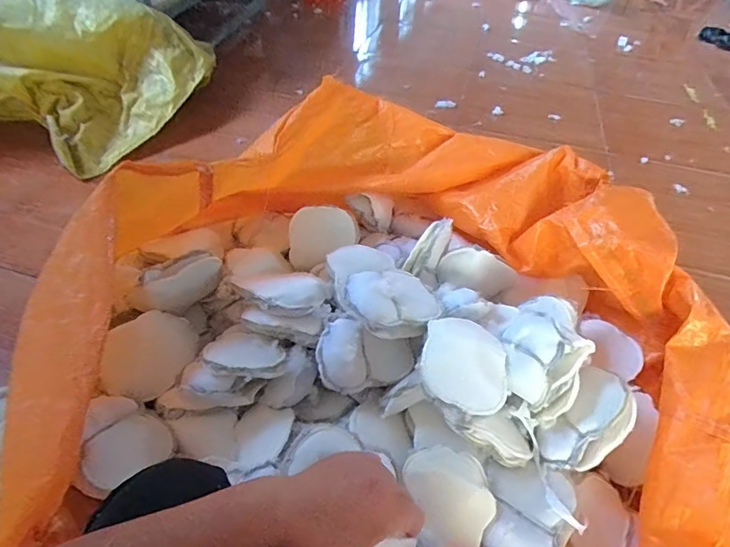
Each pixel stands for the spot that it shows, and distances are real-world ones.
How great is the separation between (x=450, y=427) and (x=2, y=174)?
1272mm

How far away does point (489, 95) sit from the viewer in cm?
192.8

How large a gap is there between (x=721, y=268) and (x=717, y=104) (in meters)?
1.082

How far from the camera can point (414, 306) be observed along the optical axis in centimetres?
73.8

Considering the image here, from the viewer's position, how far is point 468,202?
0.969 metres

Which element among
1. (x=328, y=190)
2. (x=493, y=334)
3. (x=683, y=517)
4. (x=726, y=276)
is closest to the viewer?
(x=683, y=517)

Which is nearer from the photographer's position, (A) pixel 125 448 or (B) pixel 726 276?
(A) pixel 125 448

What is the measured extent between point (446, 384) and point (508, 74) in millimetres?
1957

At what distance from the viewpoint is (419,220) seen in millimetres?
1125

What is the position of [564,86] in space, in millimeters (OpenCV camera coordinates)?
(935, -874, 2020)

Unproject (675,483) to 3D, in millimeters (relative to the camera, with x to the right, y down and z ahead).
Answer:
(434, 294, 604)

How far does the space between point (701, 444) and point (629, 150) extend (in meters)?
1.343

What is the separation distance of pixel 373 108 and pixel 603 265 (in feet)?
2.160

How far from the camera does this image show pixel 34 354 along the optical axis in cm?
61.3

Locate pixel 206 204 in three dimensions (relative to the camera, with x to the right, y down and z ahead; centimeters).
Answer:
(-30.5, -13.3, 83.0)

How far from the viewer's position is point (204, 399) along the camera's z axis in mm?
721

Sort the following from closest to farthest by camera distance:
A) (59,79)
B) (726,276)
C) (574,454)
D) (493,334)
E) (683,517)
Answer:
(683,517), (574,454), (493,334), (726,276), (59,79)

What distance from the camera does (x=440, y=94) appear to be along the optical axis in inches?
74.89

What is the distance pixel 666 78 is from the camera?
6.767 ft

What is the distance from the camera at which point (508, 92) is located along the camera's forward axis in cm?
195.4

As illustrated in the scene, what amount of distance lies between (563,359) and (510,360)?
0.080m

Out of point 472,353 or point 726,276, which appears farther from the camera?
point 726,276

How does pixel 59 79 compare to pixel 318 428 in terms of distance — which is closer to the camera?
pixel 318 428
